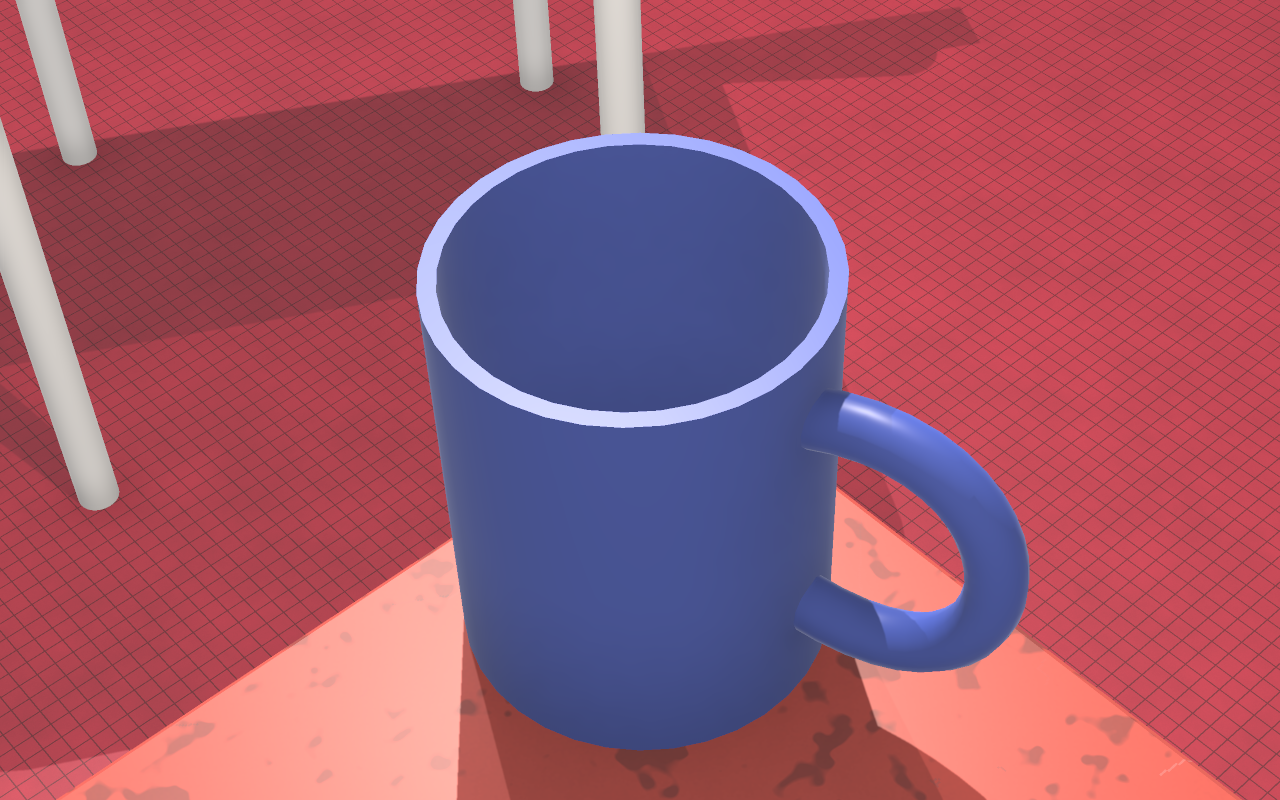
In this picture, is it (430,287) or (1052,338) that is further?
(1052,338)

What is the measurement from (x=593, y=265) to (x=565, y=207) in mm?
15

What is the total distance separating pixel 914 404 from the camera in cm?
147.1

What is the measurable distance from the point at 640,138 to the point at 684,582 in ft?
0.242

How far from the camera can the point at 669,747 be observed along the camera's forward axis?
35.3cm

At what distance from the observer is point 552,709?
13.84 inches

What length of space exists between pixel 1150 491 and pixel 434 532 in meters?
0.487

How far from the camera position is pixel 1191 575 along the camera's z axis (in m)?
1.357

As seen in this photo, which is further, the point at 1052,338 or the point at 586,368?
the point at 1052,338

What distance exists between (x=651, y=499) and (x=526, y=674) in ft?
0.186

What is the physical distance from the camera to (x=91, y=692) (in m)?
1.318

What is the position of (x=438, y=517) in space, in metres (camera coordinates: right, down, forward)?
(-0.137, 0.080, 1.411)

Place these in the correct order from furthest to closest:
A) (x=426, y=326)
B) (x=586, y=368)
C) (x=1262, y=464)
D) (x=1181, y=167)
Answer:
(x=1181, y=167) → (x=1262, y=464) → (x=586, y=368) → (x=426, y=326)

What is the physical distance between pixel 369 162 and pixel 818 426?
1.399 m

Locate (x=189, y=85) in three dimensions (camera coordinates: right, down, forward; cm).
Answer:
(-38.1, -26.6, 175.2)

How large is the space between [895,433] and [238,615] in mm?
1103

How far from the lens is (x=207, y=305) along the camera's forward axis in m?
1.563

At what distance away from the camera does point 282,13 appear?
1.819m

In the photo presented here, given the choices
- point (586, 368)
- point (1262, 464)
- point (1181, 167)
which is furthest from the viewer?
point (1181, 167)

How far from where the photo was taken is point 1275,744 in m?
1.265

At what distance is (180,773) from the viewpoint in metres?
0.353

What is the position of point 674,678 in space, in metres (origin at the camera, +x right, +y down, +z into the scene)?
(0.006, 0.046, 0.339)
